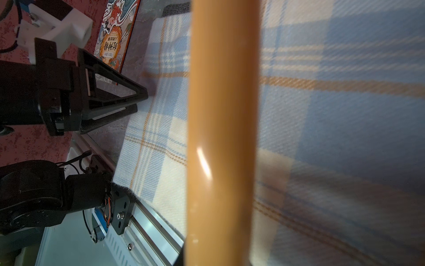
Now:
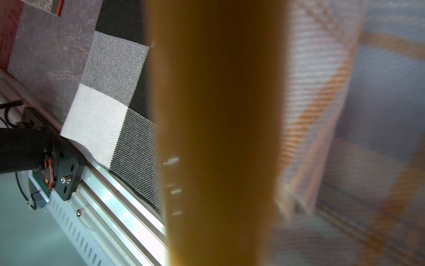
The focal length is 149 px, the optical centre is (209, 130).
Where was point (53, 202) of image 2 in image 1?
[110, 236]
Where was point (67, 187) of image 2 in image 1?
[121, 222]
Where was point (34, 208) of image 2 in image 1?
[96, 241]
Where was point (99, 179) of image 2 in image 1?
[146, 214]
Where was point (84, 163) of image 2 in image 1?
[134, 200]
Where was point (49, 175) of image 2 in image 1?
[108, 211]
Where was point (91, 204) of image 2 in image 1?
[139, 238]
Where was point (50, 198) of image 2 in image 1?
[107, 232]
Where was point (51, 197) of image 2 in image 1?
[108, 232]
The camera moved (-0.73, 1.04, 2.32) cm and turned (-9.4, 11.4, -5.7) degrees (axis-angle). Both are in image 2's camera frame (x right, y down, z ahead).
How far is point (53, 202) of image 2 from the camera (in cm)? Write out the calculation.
Same point in image 1: (110, 236)
Lens distortion: small, but non-square pixels can throw off triangulation
Estimated depth ~ 25.3 cm
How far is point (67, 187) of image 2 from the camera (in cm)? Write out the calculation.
Same point in image 1: (121, 222)
Lens distortion: small, but non-square pixels can throw off triangulation
Estimated depth ~ 22.8 cm
